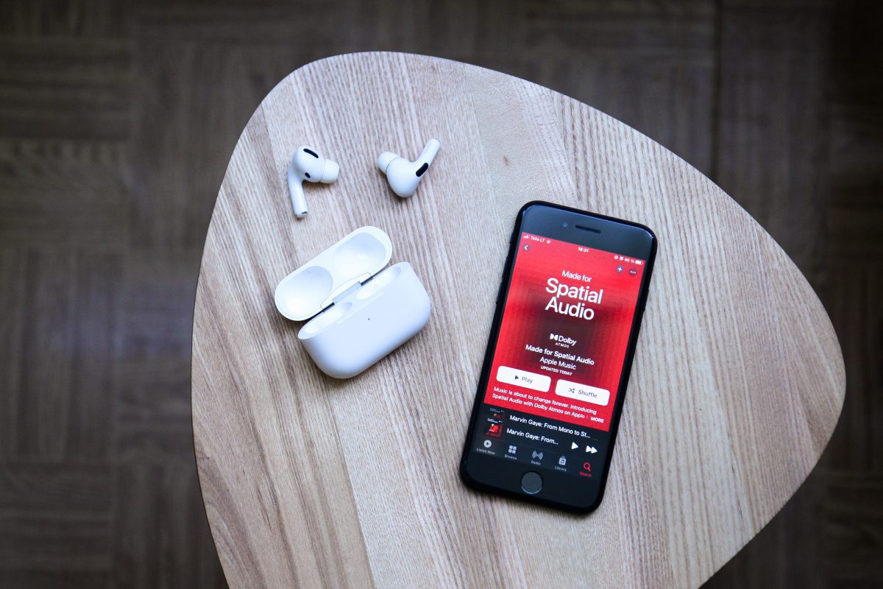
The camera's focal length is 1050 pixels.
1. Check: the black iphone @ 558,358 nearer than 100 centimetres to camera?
yep
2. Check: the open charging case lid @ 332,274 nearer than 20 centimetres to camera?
nope
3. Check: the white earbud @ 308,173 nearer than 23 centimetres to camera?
nope
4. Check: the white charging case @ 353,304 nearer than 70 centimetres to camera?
yep
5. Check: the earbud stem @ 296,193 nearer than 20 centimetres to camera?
nope
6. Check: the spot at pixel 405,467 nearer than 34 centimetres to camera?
nope
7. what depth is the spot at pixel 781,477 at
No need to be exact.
48 centimetres
